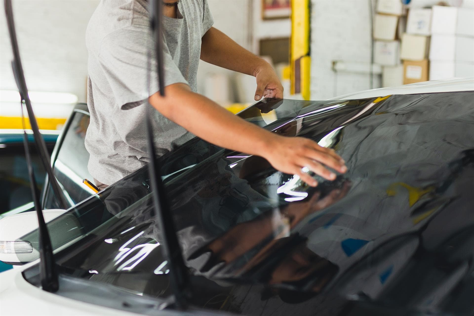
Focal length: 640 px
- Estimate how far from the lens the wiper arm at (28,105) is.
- In this image, the depth of the wiper arm at (28,105) is roughly 5.0 ft.
